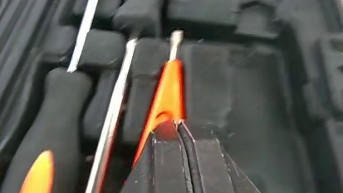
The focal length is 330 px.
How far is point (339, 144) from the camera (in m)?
0.116
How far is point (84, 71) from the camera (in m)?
0.133
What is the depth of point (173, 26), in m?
0.159
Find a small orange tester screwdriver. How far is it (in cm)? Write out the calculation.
Position in the image: (166, 100)
Edges: (154, 96), (184, 105)
Size in pixels = √((184 − 154)² + (105 − 96)²) = 31 px
Physical size ≈ 1.2 cm
Depth = focal length × physical size ÷ size in pixels = 330 × 1.2 ÷ 31 = 12.8 cm
